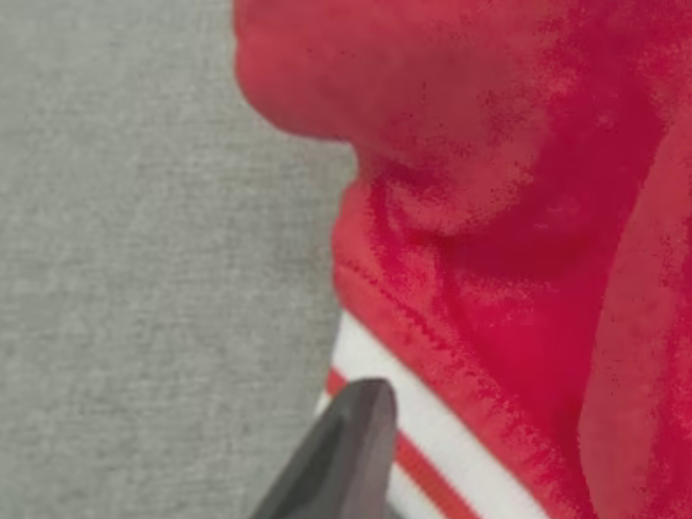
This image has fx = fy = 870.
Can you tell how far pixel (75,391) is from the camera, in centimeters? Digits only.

15.6

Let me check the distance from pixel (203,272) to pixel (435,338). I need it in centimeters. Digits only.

5.3

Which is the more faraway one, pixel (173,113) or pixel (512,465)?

pixel (173,113)

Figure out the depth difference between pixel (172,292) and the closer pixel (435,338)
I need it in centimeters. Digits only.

3.2

